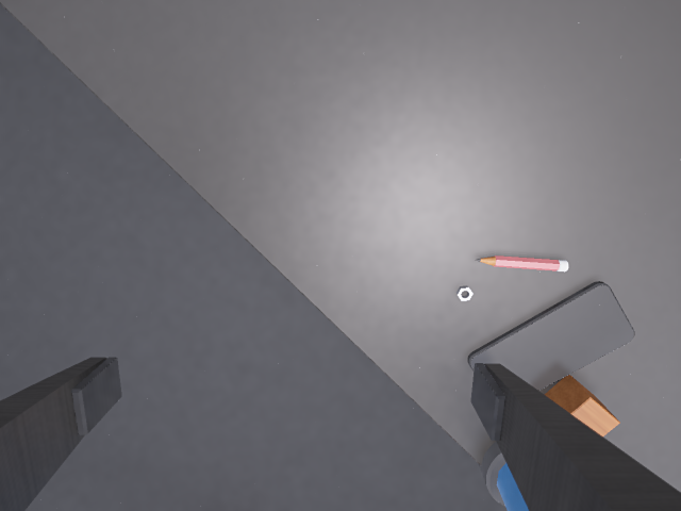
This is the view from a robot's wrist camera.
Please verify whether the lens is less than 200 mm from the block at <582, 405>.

no

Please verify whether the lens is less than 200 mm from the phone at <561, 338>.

no

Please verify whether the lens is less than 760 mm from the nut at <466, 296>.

yes

